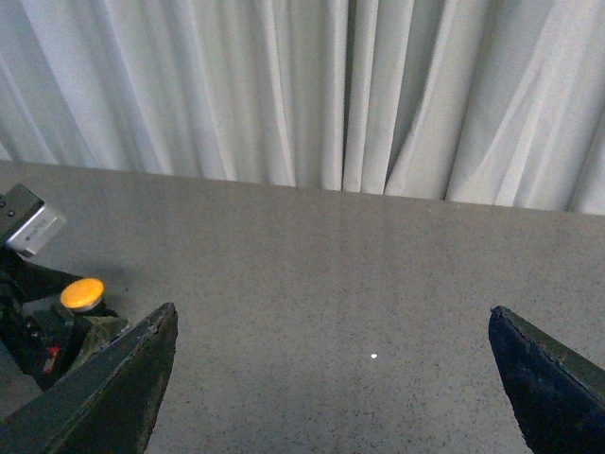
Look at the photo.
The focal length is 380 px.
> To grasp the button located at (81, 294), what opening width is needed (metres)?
Probably around 0.038 m.
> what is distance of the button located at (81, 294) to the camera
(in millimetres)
Depth: 352 mm.
